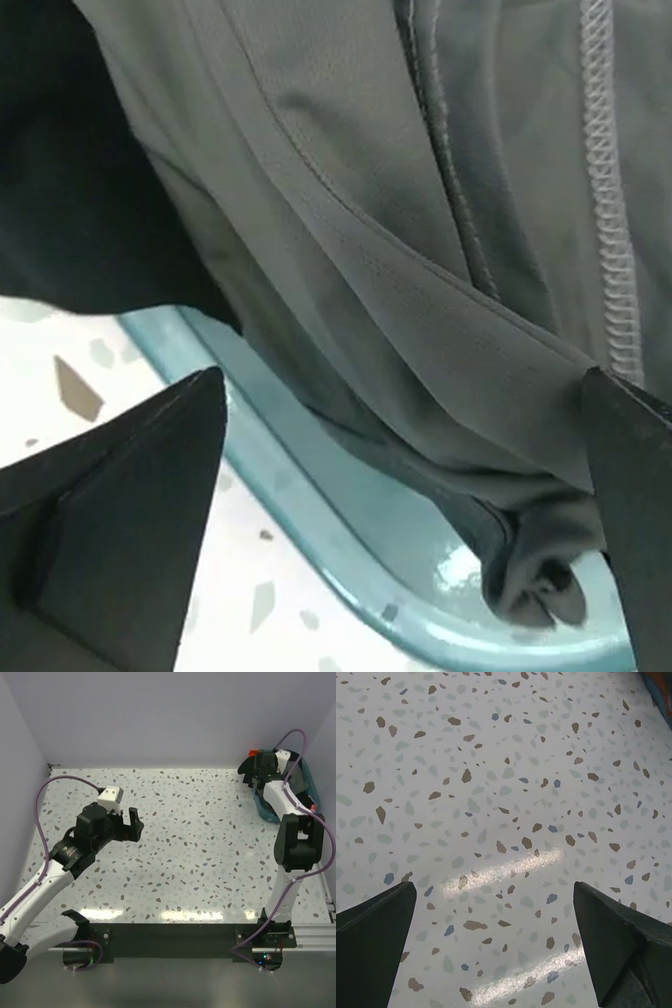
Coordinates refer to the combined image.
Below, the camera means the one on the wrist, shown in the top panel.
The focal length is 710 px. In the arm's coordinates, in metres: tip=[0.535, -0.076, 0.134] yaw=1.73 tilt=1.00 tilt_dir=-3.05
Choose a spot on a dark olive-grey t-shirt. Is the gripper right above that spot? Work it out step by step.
Dark olive-grey t-shirt: pixel (538, 166)
Going straight down, the gripper lands at: (399, 388)
Gap right in the image ~ 0.031 m
Gap up in the image ~ 0.050 m
Image right, in the arm's axes = (cos(yaw), sin(yaw)) = (cos(1.73), sin(1.73)) = (-0.159, 0.987)
Image up, in the arm's axes = (-sin(yaw), cos(yaw)) = (-0.987, -0.159)
Move = gap right * image right + gap up * image up = 0.031 * (-0.159, 0.987) + 0.050 * (-0.987, -0.159) = (-0.054, 0.023) m
New position = tip + move = (0.535, -0.076) + (-0.054, 0.023) = (0.481, -0.053) m
Distance to move = sqrt((-0.054)**2 + 0.023**2) = 0.059 m
Lined up (within 0.02 m)? 0.059 >= 0.02, so no
